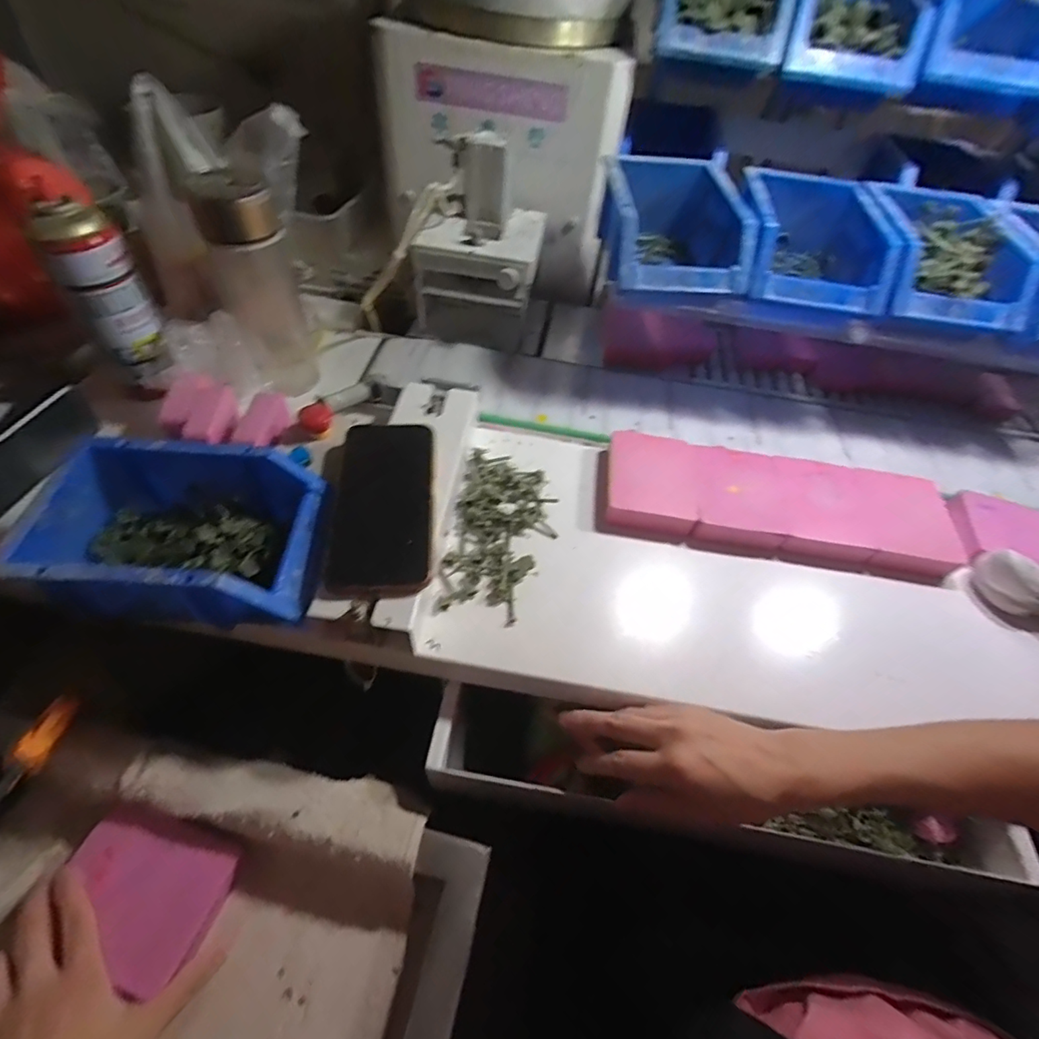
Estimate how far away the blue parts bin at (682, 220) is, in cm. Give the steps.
Edges: (605, 229), (759, 229)
Actual size ≈ 15.7 cm
Size in pixels = 759 − 605 = 154 px
Focal length ≈ 510 px
Depth = focal length × actual size ÷ size in pixels = 510 × 15.7 ÷ 154 = 52.0 cm
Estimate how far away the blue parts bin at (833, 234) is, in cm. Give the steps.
Edges: (757, 244), (904, 244)
Actual size ≈ 14.6 cm
Size in pixels = 904 − 757 = 147 px
Depth = focal length × actual size ÷ size in pixels = 510 × 14.6 ÷ 147 = 50.7 cm
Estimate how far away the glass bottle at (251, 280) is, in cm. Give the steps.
Edges: (224, 165), (294, 397)
Actual size ≈ 23.9 cm
Size in pixels = √((294 − 224)² + (397 − 165)²) = 242 px
Depth = focal length × actual size ÷ size in pixels = 510 × 23.9 ÷ 242 = 50.4 cm
